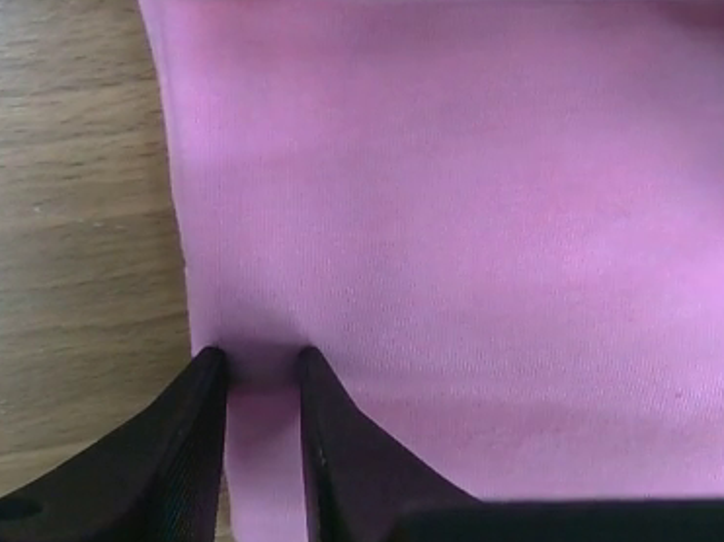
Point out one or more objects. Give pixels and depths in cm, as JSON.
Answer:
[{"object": "pink shirt", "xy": [500, 188], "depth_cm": 14.3}]

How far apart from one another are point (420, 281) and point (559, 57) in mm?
47

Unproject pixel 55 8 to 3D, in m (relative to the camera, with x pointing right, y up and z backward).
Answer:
(-0.049, 0.042, -0.119)

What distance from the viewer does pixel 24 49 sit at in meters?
0.119

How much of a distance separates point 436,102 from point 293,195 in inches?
1.17

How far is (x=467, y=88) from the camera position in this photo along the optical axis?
0.135 metres

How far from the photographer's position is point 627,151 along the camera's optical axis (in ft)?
0.478

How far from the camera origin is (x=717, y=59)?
0.145 m

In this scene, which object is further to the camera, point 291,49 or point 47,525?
point 291,49

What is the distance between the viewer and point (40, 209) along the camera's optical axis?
0.129 meters

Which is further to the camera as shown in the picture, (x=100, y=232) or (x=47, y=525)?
(x=100, y=232)

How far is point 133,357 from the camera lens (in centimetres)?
14.4

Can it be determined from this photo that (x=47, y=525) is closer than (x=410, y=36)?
Yes

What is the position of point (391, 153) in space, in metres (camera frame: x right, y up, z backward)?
(0.005, 0.021, -0.136)

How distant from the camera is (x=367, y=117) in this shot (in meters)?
0.133

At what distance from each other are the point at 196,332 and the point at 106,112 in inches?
1.74

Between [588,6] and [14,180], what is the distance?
10.3cm

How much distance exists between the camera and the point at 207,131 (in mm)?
129
